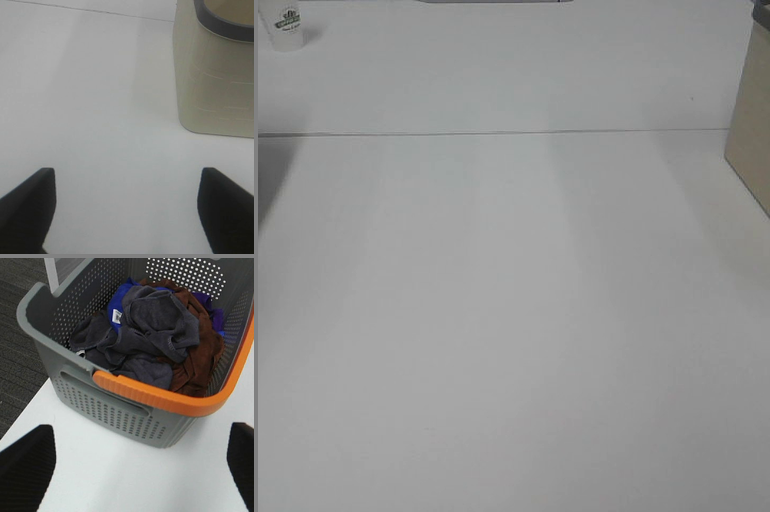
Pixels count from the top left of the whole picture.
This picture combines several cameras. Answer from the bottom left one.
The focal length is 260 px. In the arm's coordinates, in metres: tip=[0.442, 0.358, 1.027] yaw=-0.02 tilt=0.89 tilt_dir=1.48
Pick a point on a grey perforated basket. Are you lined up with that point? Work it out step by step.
Grey perforated basket: at (126, 414)
Where the gripper would land, going straight down: (117, 497)
Offset right in the picture ≈ 0.003 m
Offset up in the picture ≈ 0.092 m
Picture right, in the arm's axes = (cos(yaw), sin(yaw)) = (cos(-0.02), sin(-0.02)) = (1.000, -0.020)
Picture up, in the arm's axes = (-sin(yaw), cos(yaw)) = (0.020, 1.000)
Move = offset right × picture right + offset up × picture up = 0.003 × (1.000, -0.020) + 0.092 × (0.020, 1.000) = (0.005, 0.092) m
Goal = tip + move = (0.442, 0.358) + (0.005, 0.092) = (0.447, 0.450) m
Distance to move = √(0.005² + 0.092²) = 0.092 m
Lined up (within 0.02 m)? 0.092 ≥ 0.02, so no
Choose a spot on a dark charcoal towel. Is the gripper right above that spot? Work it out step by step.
Dark charcoal towel: at (150, 329)
Where the gripper would land, going straight down: (117, 497)
Offset right in the picture ≈ 0.040 m
Offset up in the picture ≈ 0.250 m
Picture right, in the arm's axes = (cos(yaw), sin(yaw)) = (cos(-0.02), sin(-0.02)) = (1.000, -0.020)
Picture up, in the arm's axes = (-sin(yaw), cos(yaw)) = (0.020, 1.000)
Move = offset right × picture right + offset up × picture up = 0.040 × (1.000, -0.020) + 0.250 × (0.020, 1.000) = (0.045, 0.249) m
Goal = tip + move = (0.442, 0.358) + (0.045, 0.249) = (0.487, 0.607) m
Distance to move = √(0.045² + 0.249²) = 0.253 m
Lined up (within 0.02 m)? 0.253 ≥ 0.02, so no
